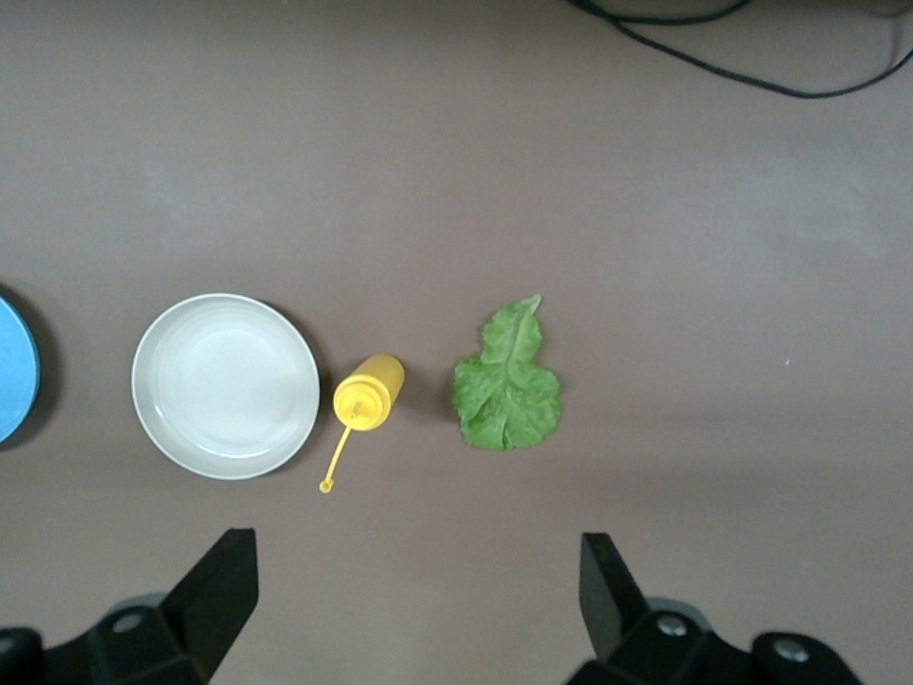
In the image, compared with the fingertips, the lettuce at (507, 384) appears higher.
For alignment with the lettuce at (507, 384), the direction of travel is right.
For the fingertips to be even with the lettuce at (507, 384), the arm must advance 0.414 m.
